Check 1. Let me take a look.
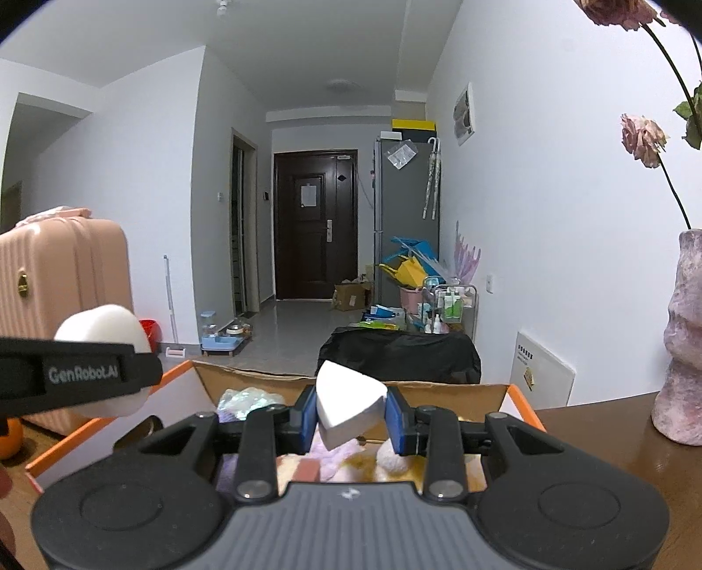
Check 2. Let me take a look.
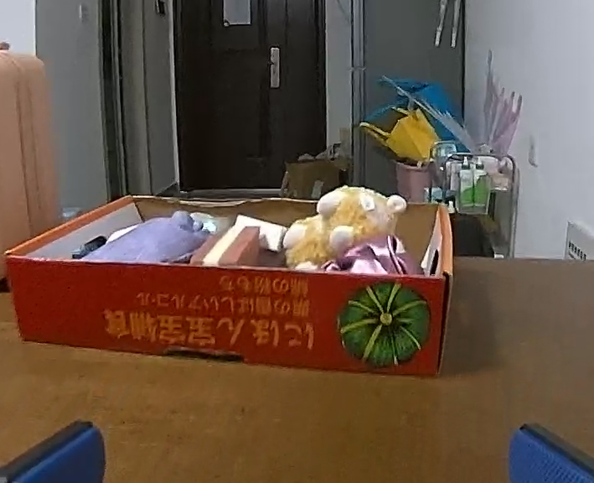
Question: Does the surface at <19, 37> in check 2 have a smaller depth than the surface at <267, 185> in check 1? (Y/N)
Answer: Y.

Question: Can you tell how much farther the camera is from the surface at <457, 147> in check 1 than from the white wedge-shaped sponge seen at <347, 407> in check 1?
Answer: 1.81 meters.

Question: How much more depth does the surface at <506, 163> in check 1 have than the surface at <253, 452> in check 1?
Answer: 1.16 meters.

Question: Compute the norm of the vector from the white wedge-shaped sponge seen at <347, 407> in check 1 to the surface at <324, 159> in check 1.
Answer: 4.60 meters.

